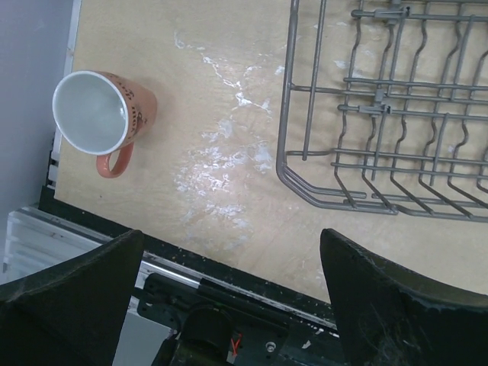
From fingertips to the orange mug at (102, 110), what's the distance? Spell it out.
twenty-four centimetres

